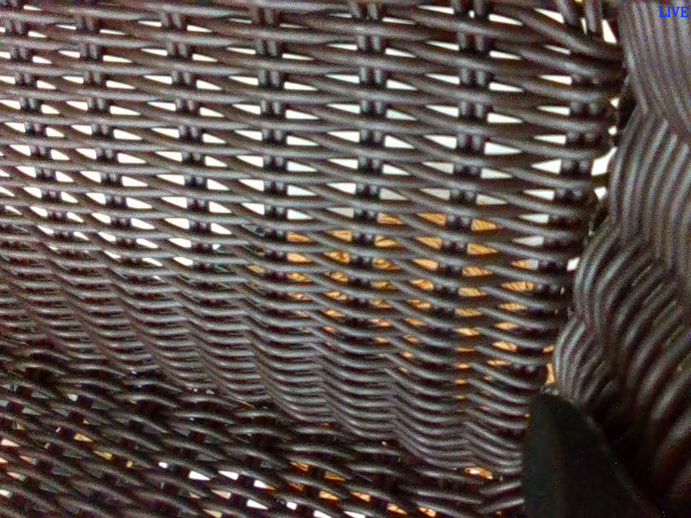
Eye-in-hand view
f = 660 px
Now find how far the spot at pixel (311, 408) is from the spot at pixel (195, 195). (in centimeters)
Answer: Around 8.1 cm.
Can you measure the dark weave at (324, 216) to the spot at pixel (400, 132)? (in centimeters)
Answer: Around 3.2 cm.
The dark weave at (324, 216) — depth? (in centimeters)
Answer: Around 17.7 cm.
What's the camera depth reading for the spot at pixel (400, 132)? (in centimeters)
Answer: Around 15.9 cm.
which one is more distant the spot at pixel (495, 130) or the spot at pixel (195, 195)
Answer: The spot at pixel (195, 195).
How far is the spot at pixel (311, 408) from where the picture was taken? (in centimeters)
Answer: Around 21.9 cm.
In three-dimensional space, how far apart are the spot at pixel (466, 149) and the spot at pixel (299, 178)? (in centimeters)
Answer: Around 4.5 cm.
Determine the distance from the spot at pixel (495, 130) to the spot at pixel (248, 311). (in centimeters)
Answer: Around 9.4 cm.
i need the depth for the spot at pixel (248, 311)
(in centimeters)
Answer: Around 20.4 cm.
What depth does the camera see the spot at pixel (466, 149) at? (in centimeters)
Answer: Around 15.6 cm.
